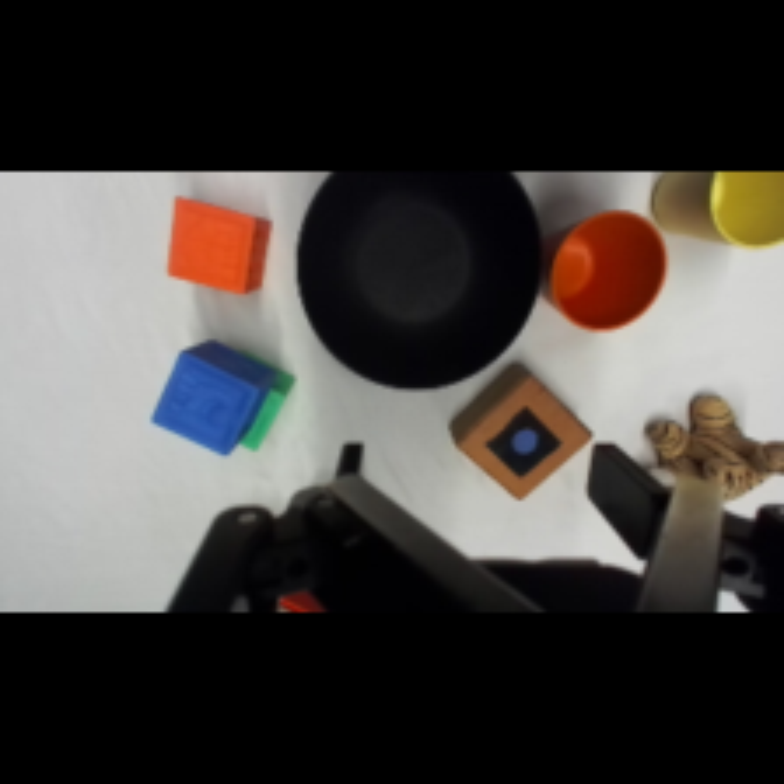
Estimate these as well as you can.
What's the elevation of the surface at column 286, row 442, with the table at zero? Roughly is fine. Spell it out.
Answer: zero millimetres
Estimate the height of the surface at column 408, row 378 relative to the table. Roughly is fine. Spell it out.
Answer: fifty-four millimetres
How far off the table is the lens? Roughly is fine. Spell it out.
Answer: three hundred seventy-six millimetres
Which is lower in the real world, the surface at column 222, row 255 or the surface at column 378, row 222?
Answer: the surface at column 378, row 222
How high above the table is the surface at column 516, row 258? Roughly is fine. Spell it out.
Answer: thirty-nine millimetres
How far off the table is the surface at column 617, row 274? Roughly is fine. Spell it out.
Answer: thirty-six millimetres
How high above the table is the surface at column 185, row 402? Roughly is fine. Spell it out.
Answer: one hundred four millimetres
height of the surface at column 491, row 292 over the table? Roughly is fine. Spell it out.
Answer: twenty-one millimetres
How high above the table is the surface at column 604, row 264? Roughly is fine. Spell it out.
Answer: twenty millimetres
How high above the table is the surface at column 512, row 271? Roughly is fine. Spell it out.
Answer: thirty-seven millimetres
